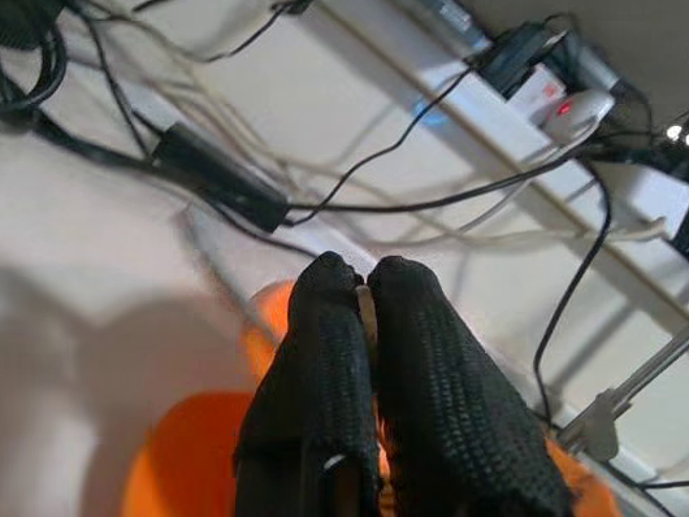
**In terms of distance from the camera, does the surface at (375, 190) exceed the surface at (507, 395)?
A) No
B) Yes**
B)

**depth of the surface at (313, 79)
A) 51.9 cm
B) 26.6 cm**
A)

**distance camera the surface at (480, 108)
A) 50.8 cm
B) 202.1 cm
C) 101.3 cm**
A)

